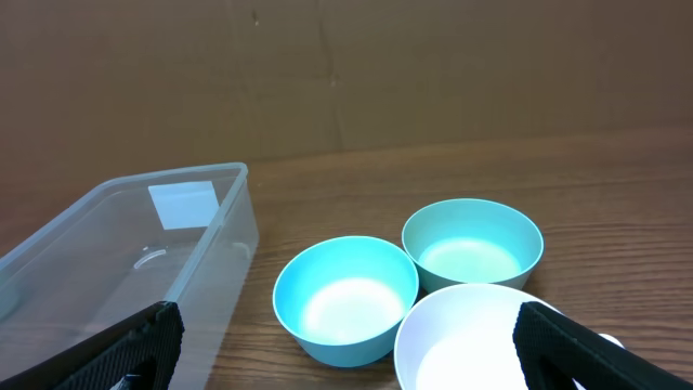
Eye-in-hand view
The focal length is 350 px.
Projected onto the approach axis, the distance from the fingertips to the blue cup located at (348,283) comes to 203 mm.
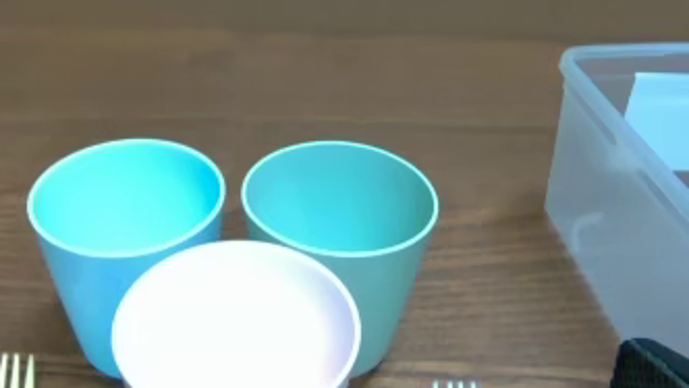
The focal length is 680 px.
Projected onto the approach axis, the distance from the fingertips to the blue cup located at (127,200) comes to 185 mm.
